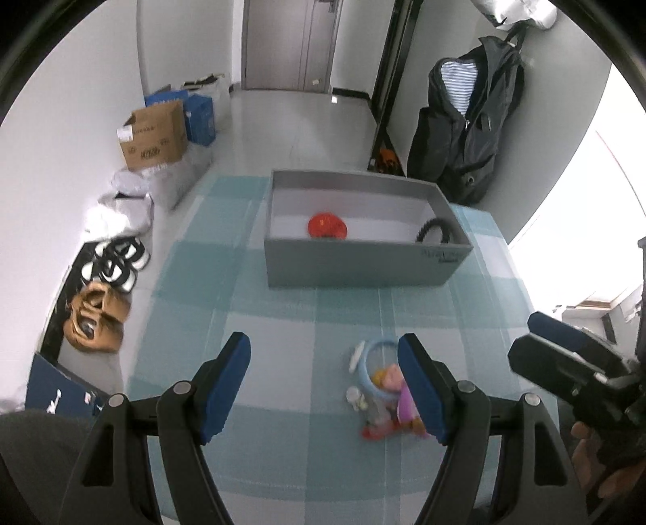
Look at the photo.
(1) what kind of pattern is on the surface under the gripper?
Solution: Blue-green and white checks
(2) Which one's nearer, the point at (x=201, y=221) or the point seen at (x=468, y=121)?
Solution: point at (x=201, y=221)
(3) Please compare the grey open box seen at (x=363, y=263) and the point at (x=223, y=446) and say which is nearer to the camera.
Solution: point at (x=223, y=446)
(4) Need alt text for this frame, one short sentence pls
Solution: A wrist-camera view of black gripper jaws over a checked cloth with a grey open box and a cluster of small colourful items.
(5) What's the difference between how far the point at (x=323, y=399) is and how far the point at (x=133, y=412) is from the camera (cm)? Round it. Digits only.
Solution: 12
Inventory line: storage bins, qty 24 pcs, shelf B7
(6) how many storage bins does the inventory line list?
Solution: It lists 24 pcs of storage bins.
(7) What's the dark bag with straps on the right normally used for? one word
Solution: Carrying
